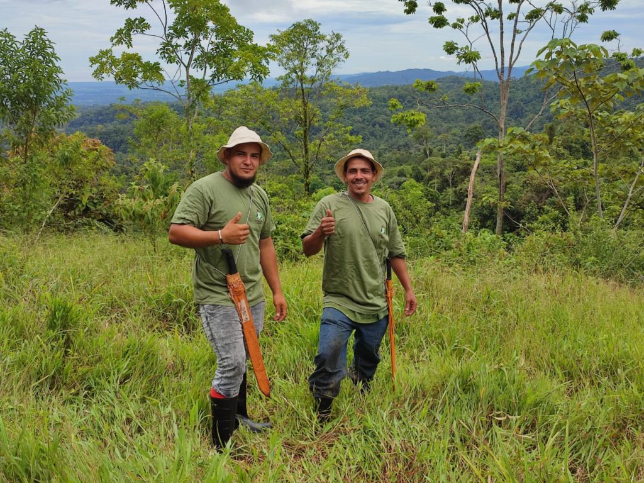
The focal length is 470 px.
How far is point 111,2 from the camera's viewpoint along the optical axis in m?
9.84

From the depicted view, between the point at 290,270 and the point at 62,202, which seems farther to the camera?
the point at 62,202

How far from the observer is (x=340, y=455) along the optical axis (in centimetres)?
231

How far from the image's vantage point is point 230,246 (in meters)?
2.52

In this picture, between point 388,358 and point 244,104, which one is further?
point 244,104

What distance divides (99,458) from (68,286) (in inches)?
114

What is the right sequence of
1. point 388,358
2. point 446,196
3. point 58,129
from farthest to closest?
point 446,196 > point 58,129 > point 388,358

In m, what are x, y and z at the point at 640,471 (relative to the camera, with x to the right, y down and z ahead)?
(1.47, 1.07, 2.16)

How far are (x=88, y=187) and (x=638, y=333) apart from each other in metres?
8.87

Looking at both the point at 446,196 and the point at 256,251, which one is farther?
the point at 446,196

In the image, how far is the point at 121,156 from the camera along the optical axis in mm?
40844

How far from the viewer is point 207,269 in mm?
2465

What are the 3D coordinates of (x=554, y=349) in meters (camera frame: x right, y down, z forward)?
(1.68, 0.78, 3.37)

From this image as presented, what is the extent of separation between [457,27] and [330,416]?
10.6 m

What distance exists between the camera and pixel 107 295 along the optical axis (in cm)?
422

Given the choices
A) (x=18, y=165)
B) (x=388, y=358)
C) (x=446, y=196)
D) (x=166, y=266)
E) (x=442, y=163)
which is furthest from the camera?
(x=442, y=163)

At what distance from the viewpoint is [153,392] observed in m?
2.87

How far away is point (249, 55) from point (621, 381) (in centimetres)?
955

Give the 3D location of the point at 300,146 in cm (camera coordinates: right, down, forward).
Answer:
(-95, -418, 2047)

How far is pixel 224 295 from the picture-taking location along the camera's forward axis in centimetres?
245

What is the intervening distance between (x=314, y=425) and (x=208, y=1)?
1012 cm

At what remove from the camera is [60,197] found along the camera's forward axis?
24.4 ft

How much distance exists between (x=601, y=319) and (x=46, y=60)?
7614 millimetres
